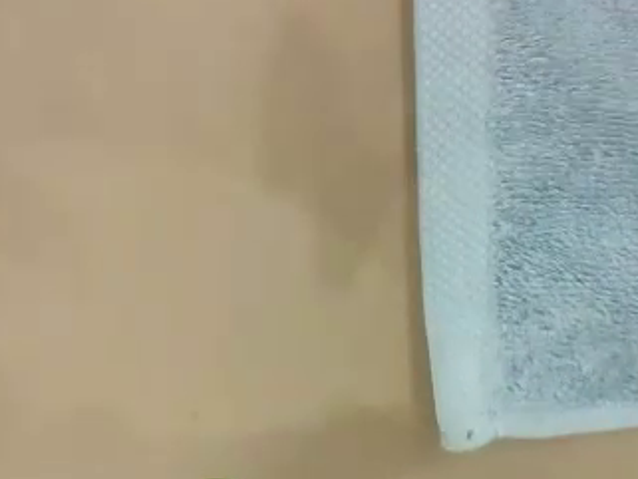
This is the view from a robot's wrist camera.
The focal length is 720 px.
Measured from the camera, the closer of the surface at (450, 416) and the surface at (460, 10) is the surface at (460, 10).
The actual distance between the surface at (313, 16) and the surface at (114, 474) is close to 14.3 centimeters.
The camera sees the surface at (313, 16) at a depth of 17.0 centimeters.
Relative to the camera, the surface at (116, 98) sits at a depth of 17.8 centimeters.
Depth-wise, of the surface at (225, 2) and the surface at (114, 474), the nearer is the surface at (225, 2).
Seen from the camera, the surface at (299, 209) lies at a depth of 18.2 centimeters.
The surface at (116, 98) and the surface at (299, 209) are 5.6 centimeters apart.
